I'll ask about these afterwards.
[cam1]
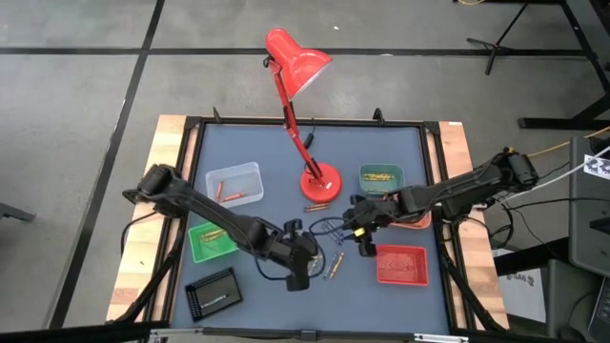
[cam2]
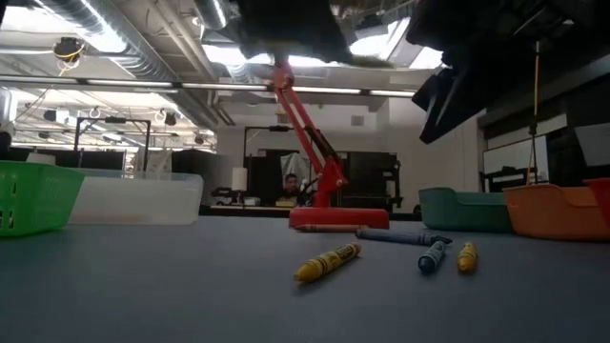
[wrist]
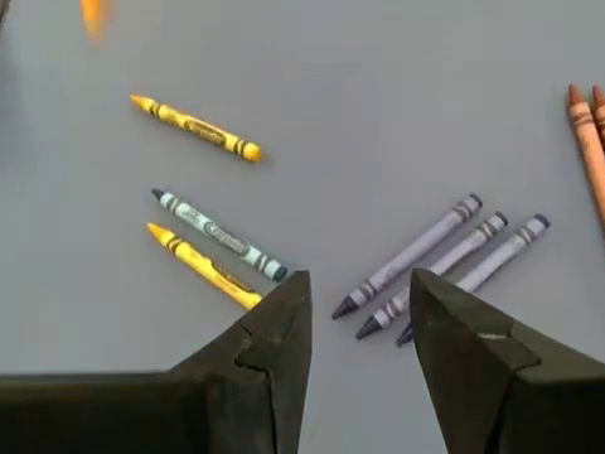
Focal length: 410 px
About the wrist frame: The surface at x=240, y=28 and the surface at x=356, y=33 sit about 7 cm from each other.
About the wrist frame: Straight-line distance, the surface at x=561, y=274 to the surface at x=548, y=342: 14 cm.
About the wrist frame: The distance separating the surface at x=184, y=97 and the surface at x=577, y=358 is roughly 24 cm.
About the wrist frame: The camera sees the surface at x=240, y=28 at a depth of 26 cm.
